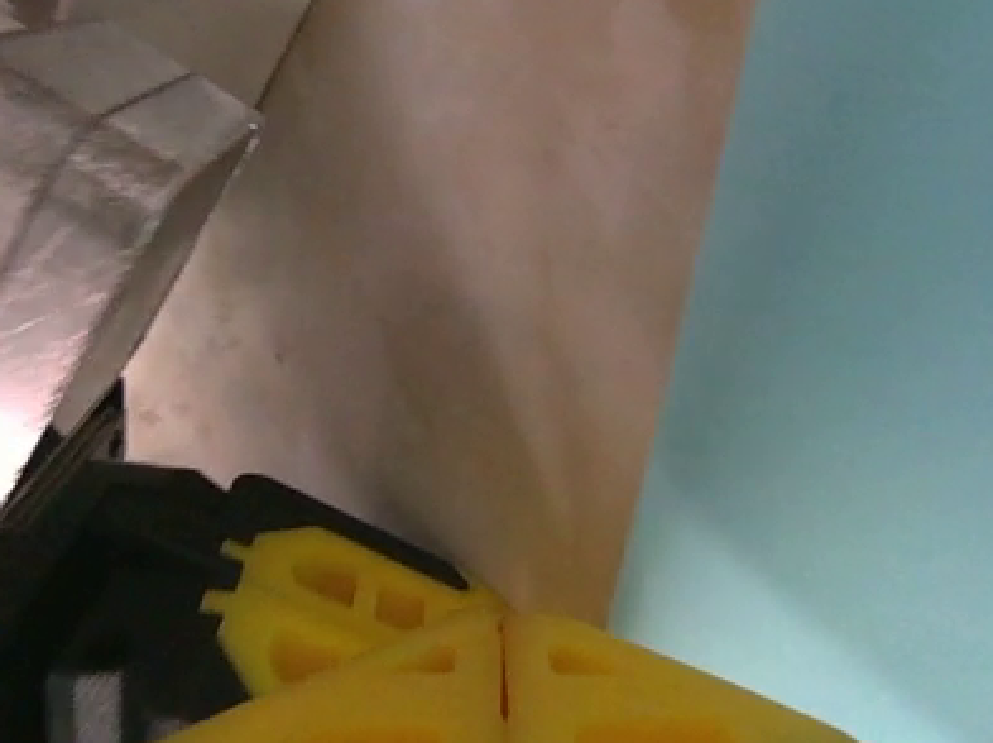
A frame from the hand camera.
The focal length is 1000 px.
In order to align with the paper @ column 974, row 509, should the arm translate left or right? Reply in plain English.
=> From the hand's current position, the paper @ column 974, row 509 is to the right.
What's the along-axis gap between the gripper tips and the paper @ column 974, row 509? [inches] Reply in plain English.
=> The forward distance from the fingertips along the gripper's axis to the paper @ column 974, row 509 is 0.3 in.
